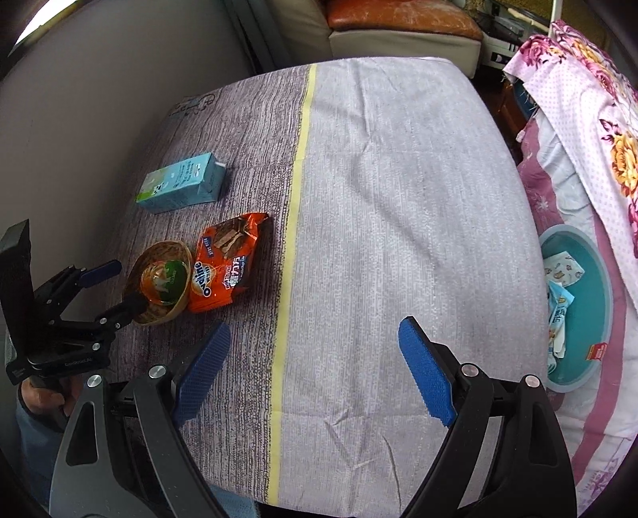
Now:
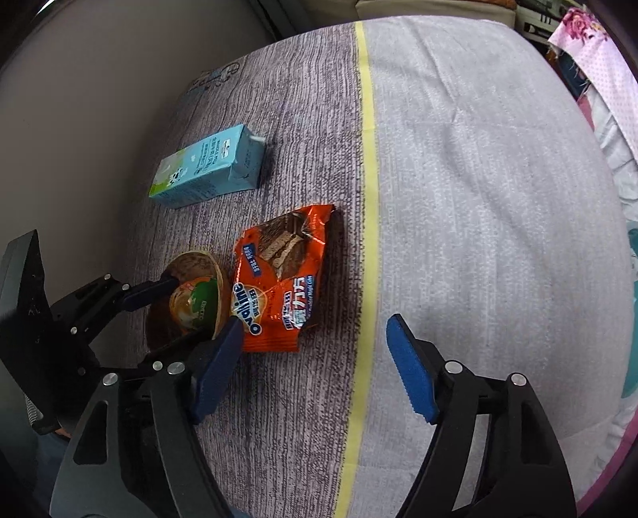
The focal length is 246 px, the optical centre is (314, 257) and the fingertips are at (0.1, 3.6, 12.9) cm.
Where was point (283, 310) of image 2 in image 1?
[224, 277]
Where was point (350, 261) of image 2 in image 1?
[275, 252]
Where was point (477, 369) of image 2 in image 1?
[369, 332]
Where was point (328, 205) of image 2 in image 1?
[263, 213]
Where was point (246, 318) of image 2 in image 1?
[201, 284]
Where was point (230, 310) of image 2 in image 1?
[192, 280]
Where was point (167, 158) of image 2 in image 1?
[152, 173]
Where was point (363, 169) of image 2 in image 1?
[291, 188]
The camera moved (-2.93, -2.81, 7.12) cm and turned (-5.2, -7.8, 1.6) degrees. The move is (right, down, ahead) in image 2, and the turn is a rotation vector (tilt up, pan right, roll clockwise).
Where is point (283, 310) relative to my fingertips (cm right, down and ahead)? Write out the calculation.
Same point in image 1: (224, 277)
Lens distortion: small
Corrected for the turn = (224, 277) rotated by (5.2, 7.8, -1.6) degrees = (261, 256)
Shift in y = 256 - 310 = -54 px
Pixels from centre = 256 - 257 = -1 px
Depth = (focal length · move down - pixels from centre · move ahead) / shift = (246 · (-2.81) - (-1) · 7.12) / (-54) = (-691.26 - (-7.12)) / (-54) = -684.14 / (-54) = 12.7 cm
Right of the camera = (x - centre x) · depth / focal length = (283 - 314) · 12.7 / 246 = -1.6 cm
Down from the camera = (y - centre y) · depth / focal length = (310 - 257) · 12.7 / 246 = 2.7 cm
Offset = (right, down, depth) - fingertips = (-1.6, 2.7, 12.7) - (0.1, 3.6, 12.9) = (-1.7, -0.9, -0.2) cm
Between the fingers? yes
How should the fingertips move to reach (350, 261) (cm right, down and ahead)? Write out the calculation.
Same point in image 1: (275, 252)
Lens distortion: small
Corrected for the turn = (275, 252) rotated by (5.2, 7.8, -1.6) degrees = (308, 230)
Shift in x = 308 - 350 = -42 px
Pixels from centre = 308 - 314 = -6 px
Depth = (focal length · move right - pixels from centre · move ahead) / shift = (246 · (-2.93) - (-6) · 7.12) / (-42) = (-720.78 - (-42.72)) / (-42) = -678.06 / (-42) = 16.1 cm
Right of the camera = (x - centre x) · depth / focal length = (350 - 314) · 16.1 / 246 = 2.4 cm
Down from the camera = (y - centre y) · depth / focal length = (261 - 257) · 16.1 / 246 = 0.3 cm
Offset = (right, down, depth) - fingertips = (2.4, 0.3, 16.1) - (0.1, 3.6, 12.9) = (2.3, -3.3, 3.2) cm
Between the fingers? no
